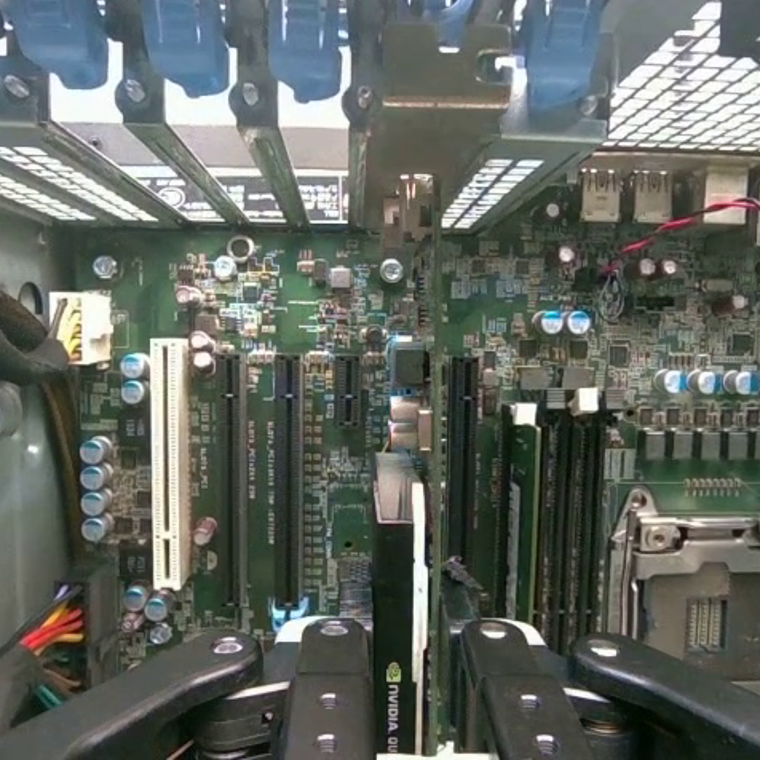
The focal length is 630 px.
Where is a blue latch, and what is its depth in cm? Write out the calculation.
Position in the image: (184, 42)
Edge pixels: (147, 48), (223, 39)
Span in pixels = √((223 - 147)² + (48 - 39)²) = 77 px
Real span ≈ 1.2 cm
Distance from the camera = focal length × real span / span in pixels = 630 × 1.2 / 77 = 9.8 cm
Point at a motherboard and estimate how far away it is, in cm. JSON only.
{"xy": [312, 313], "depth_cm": 22.4}
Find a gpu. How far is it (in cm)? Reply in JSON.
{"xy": [401, 553], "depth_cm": 11.9}
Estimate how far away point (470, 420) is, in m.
0.223
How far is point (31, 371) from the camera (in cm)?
16.6
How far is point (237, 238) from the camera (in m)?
0.221
